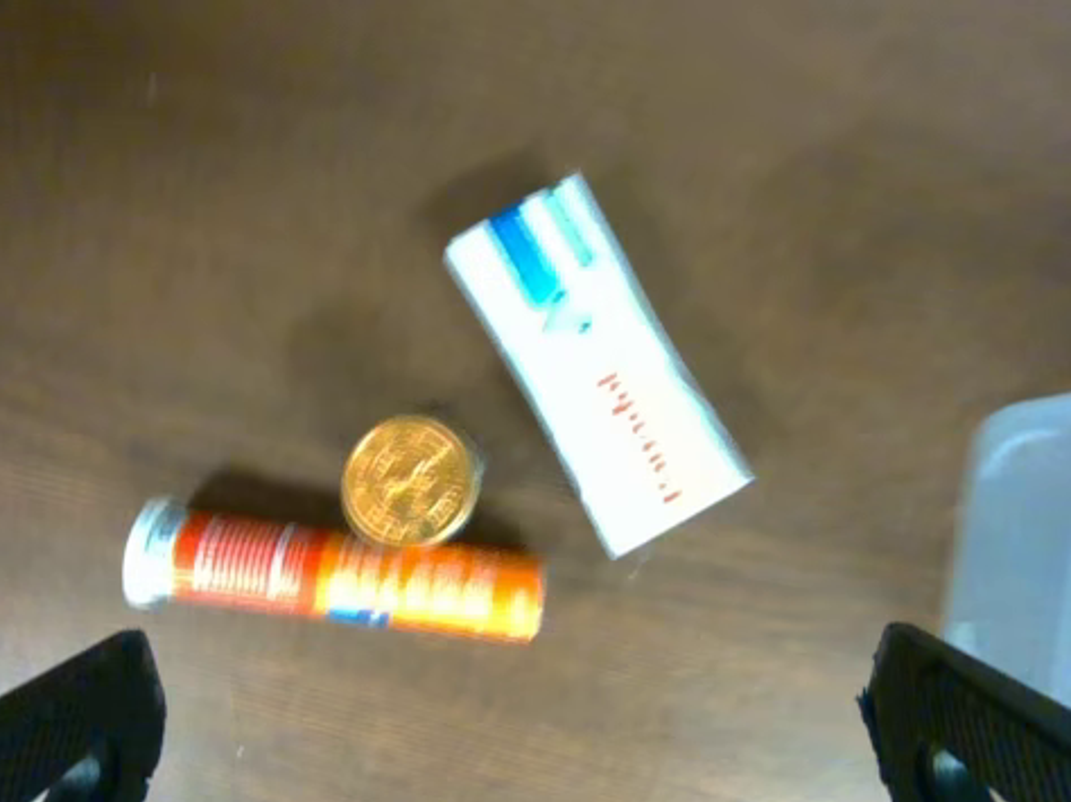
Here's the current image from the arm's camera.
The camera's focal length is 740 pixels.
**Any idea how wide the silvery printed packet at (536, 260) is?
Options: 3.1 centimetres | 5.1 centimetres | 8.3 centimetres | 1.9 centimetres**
5.1 centimetres

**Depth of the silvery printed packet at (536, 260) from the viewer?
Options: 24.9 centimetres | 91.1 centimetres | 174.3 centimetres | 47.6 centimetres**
24.9 centimetres

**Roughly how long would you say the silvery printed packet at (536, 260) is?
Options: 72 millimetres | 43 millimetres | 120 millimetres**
120 millimetres

